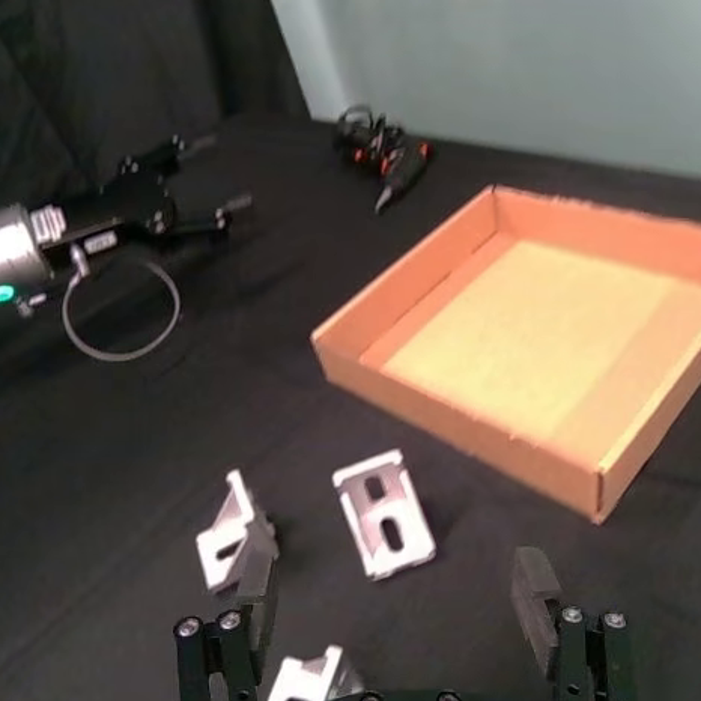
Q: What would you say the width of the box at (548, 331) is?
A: About 0.204 meters
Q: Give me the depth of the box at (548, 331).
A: About 0.388 meters
